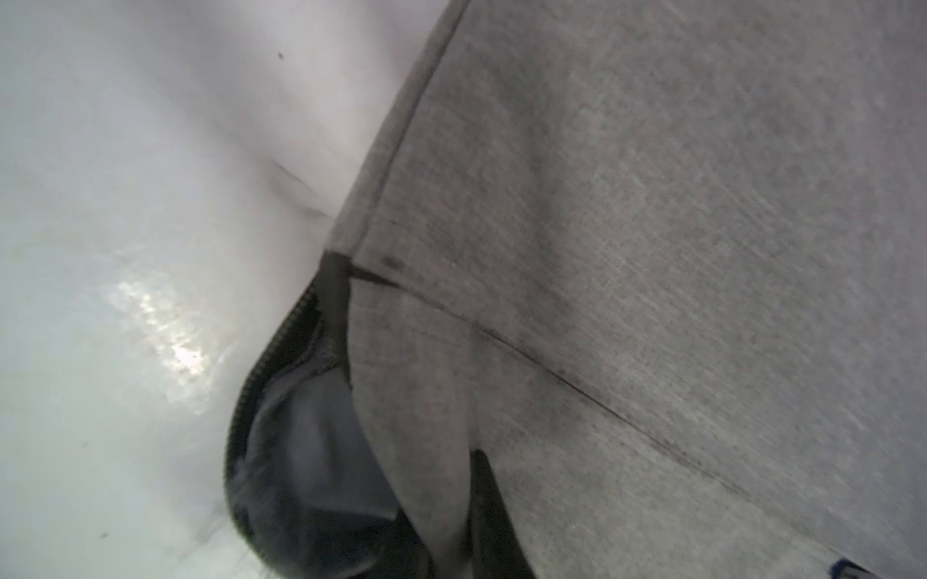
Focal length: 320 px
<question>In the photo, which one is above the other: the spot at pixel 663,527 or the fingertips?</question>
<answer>the fingertips</answer>
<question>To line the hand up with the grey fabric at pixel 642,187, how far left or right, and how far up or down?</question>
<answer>2.0 inches to the right, 2.8 inches up</answer>
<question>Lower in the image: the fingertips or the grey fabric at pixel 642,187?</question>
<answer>the fingertips</answer>
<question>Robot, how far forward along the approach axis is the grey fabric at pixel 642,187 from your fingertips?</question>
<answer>approximately 1.2 inches</answer>
